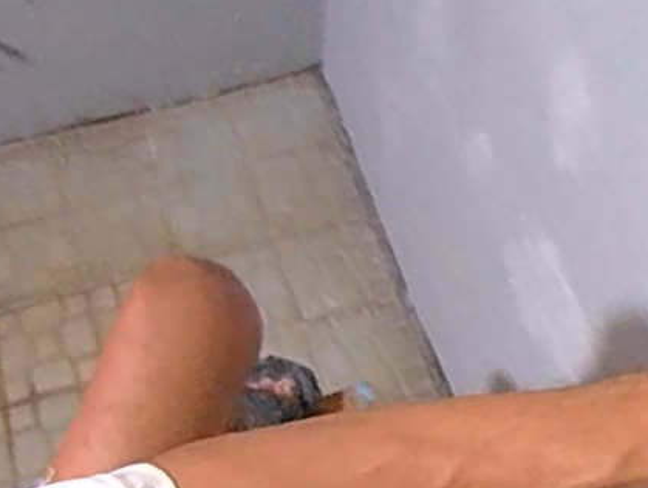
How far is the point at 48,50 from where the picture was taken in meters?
1.928

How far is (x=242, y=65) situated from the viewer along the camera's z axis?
2.043 meters

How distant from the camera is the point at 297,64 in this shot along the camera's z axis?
2.049 meters

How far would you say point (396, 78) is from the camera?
1.793 metres

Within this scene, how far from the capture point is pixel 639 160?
90.5cm

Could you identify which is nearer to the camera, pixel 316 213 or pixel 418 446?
pixel 418 446

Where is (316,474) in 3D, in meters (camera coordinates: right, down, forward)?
(-0.003, 0.090, 0.372)

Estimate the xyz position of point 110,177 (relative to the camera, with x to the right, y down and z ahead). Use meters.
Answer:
(-0.475, -0.148, 2.050)

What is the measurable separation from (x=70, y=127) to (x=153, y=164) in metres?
0.215

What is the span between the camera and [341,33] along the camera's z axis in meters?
1.907

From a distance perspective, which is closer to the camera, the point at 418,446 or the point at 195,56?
the point at 418,446

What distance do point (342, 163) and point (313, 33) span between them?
28.5 centimetres

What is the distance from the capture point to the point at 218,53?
2.008m

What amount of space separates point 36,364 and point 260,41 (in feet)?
2.727

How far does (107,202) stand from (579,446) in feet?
5.832

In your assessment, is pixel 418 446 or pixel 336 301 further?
pixel 336 301

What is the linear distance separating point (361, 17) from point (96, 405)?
4.610 feet

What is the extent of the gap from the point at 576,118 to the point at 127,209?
1.228m

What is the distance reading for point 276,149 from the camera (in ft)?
6.675

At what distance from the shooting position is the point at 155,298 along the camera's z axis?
0.557m

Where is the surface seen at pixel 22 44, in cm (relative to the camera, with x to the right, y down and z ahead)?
(-63.1, -41.7, 190.6)
